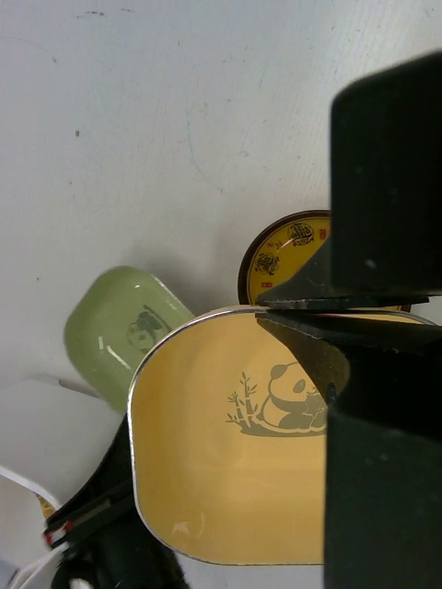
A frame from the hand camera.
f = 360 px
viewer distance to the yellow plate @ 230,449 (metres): 0.197
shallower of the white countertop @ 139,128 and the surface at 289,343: surface at 289,343
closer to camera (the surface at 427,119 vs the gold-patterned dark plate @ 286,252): surface at 427,119
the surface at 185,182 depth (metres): 0.356
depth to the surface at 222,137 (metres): 0.327
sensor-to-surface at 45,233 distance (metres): 0.457
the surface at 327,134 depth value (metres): 0.291
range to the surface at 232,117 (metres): 0.318
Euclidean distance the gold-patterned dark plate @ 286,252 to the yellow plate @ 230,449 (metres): 0.191
